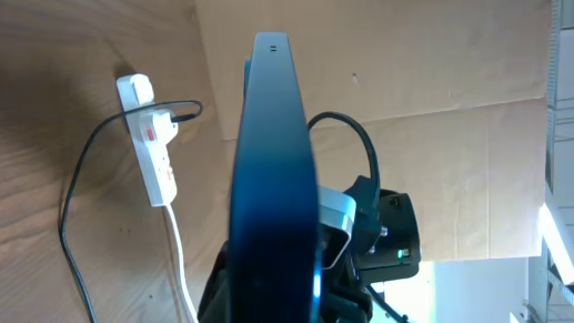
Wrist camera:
I need to know: is the phone near (x=273, y=188) over 0.11 m from the camera? Answer in JSON.
Answer:
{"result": false}
I want to know how far the phone near (x=273, y=188) is from point (x=556, y=67). Report lengths in meters. Answer in JSON.
Answer:
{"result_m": 3.851}
Checking: how far is the socket near (x=153, y=148) from my camera right now? Report lengths in meters. Answer in JSON.
Answer:
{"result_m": 0.541}
More than 1 m between the camera and point (x=510, y=36)? Answer in JSON.
Answer:
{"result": false}
Need depth of point (x=412, y=140) from the camera. Report lengths in meters. Answer in JSON.
Answer:
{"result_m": 0.894}
Checking: how far is point (x=556, y=67) from my camera right now? Report lengths in meters. Answer in JSON.
Answer:
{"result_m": 3.102}
farther from camera: point (x=120, y=239) or point (x=248, y=119)? Answer in JSON.
Answer:
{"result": "point (x=120, y=239)"}
Pick the farther one: point (x=484, y=291) or point (x=77, y=108). Answer in JSON.
Answer:
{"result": "point (x=484, y=291)"}
